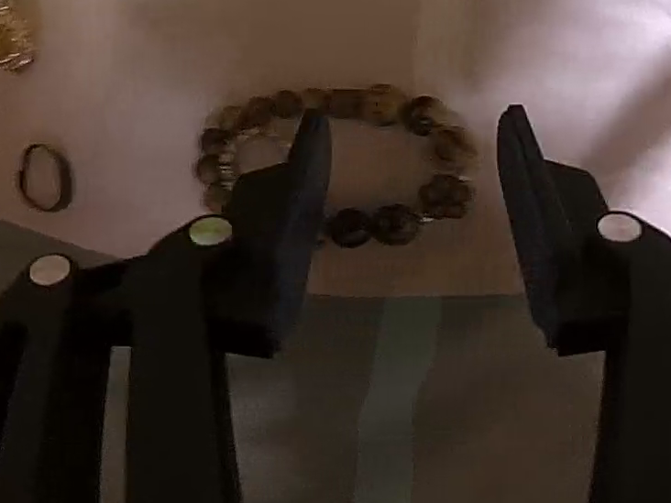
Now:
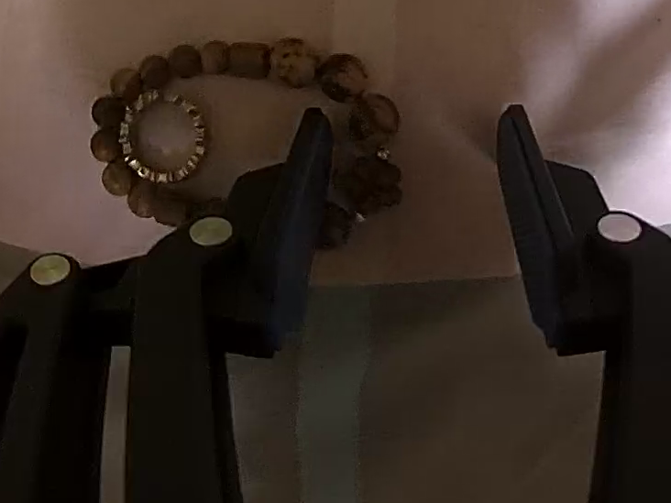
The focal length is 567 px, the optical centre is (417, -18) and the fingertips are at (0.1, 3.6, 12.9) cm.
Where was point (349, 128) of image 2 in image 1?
[430, 153]
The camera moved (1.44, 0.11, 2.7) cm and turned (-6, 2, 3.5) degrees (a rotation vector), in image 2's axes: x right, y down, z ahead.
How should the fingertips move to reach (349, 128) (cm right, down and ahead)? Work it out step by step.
Match in image 1: (430, 153)
Lens distortion: small
With the camera's turn undone = (430, 153) rotated by (6, -2, -3.5) degrees = (418, 89)
Shift in x = 418 - 349 = 69 px
Pixels from centre = 418 - 417 = 1 px
Depth = (focal length * move right - pixels from centre * move ahead) / shift = (567 * 1.44 - 1 * 2.7) / 69 = (816.48 - 2.7) / 69 = 813.78 / 69 = 11.8 cm
Right of the camera = (x - centre x) * depth / focal length = (349 - 417) * 11.8 / 567 = -1.4 cm
Down from the camera = (y - centre y) * depth / focal length = (128 - (-18)) * 11.8 / 567 = 3.0 cm
From the fingertips = (right, down, depth) - fingertips = (-1.4, 3.0, 11.8) - (0.1, 3.6, 12.9) = (-1.5, -0.6, -1.1) cm
Between the fingers? yes
